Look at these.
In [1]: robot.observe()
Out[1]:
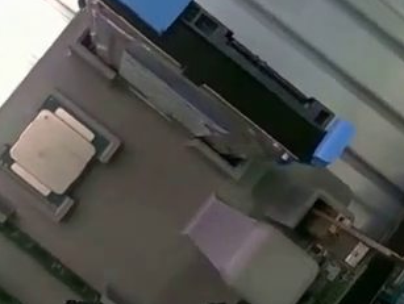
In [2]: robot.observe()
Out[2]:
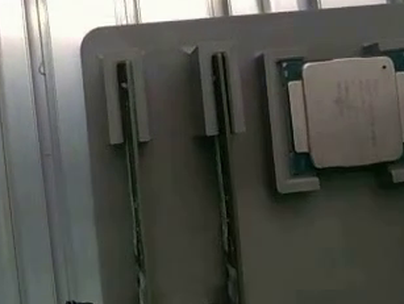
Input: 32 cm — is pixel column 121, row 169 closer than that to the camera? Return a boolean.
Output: True
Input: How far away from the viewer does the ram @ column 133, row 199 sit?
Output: 20.4 cm
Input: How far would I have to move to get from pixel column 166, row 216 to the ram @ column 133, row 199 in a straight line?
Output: 1.9 cm
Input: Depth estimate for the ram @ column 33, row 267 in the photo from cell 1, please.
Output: 32.1 cm
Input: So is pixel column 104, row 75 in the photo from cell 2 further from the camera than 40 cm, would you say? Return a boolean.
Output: False
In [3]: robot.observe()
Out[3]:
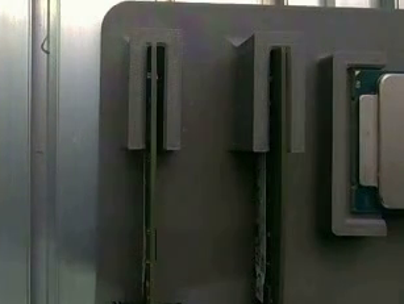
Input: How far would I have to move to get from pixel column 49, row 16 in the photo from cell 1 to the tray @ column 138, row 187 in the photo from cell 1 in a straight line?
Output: 12.7 cm
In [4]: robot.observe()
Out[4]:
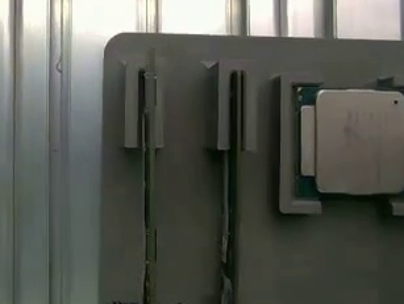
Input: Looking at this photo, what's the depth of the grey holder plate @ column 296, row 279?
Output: 23.1 cm
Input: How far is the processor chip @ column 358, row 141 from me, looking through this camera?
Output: 22.1 cm
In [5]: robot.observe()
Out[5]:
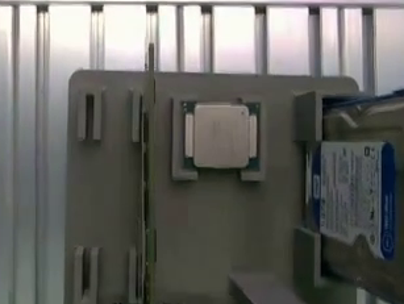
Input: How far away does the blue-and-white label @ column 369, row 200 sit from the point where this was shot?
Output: 28.9 cm
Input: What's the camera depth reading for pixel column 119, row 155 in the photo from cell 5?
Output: 35.9 cm
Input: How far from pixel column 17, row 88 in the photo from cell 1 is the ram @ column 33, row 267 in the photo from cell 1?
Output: 11.5 cm
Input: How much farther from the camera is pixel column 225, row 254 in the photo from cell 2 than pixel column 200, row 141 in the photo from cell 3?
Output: 4.6 cm
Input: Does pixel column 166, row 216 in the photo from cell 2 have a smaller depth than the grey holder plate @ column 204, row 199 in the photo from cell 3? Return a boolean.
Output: False
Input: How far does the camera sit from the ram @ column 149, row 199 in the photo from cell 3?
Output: 15.3 cm
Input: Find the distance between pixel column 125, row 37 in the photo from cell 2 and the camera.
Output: 21.5 cm
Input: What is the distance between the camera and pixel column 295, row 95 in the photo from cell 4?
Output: 22.1 cm
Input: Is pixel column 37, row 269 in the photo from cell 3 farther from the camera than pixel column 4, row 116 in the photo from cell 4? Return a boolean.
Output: False
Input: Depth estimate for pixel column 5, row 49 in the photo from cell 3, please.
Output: 17.0 cm
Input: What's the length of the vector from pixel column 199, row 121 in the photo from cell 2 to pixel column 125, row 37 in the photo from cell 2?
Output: 4.8 cm
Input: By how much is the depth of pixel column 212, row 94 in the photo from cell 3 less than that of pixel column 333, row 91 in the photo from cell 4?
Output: 4.6 cm
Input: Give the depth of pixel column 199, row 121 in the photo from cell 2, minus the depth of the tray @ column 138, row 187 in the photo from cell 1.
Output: -12.2 cm
